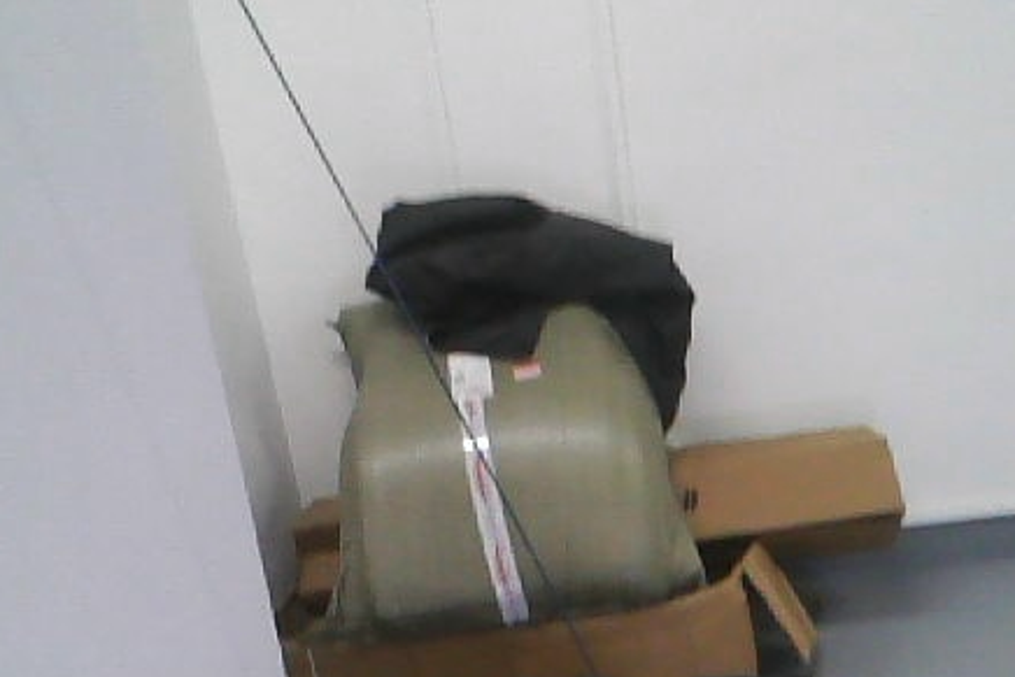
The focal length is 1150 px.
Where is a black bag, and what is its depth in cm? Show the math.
Pixel: (536, 278)
Edge pixels: (513, 360), (564, 212)
Apparent size = √((564 - 513)² + (360 - 212)²) = 157 px
Physical size ≈ 29.2 cm
Distance from the camera = focal length × physical size / apparent size = 1150 × 29.2 / 157 = 213.9 cm
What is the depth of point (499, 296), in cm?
210.9
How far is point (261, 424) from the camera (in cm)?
233.6
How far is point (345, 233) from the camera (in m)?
2.331
